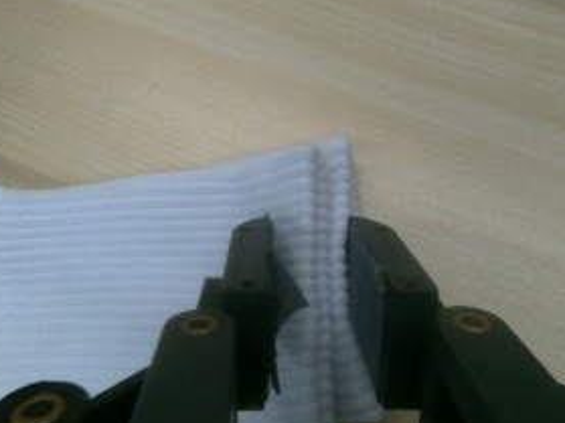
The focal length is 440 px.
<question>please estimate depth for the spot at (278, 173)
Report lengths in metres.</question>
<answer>about 0.102 metres</answer>
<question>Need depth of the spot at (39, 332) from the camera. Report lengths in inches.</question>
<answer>about 4.2 inches</answer>
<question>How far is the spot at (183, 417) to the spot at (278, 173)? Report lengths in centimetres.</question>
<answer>about 6.3 centimetres</answer>
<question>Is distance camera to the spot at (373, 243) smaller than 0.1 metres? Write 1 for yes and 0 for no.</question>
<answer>1</answer>
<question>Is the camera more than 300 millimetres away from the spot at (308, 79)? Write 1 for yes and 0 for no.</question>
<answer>0</answer>
